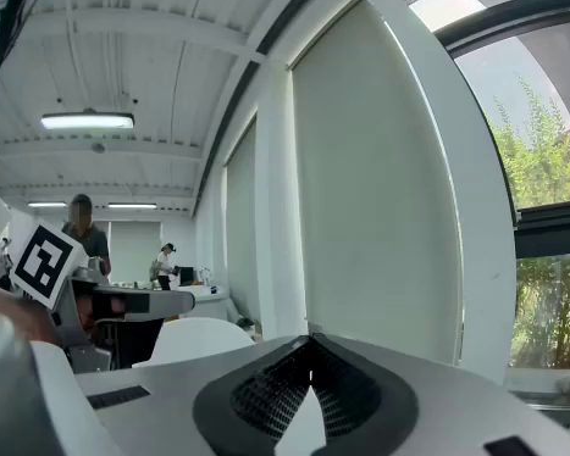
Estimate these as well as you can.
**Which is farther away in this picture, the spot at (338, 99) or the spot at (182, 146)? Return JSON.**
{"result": "spot at (182, 146)"}

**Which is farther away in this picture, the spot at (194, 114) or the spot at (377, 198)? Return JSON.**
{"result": "spot at (194, 114)"}

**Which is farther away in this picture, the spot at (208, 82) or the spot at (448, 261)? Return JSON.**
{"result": "spot at (208, 82)"}

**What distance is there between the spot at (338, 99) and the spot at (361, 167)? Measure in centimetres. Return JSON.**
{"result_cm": 45.6}

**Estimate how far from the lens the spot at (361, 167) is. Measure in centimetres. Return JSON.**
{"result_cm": 72.5}

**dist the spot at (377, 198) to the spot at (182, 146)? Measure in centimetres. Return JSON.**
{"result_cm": 388.2}

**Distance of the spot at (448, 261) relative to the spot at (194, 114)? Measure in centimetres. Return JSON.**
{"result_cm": 340.9}

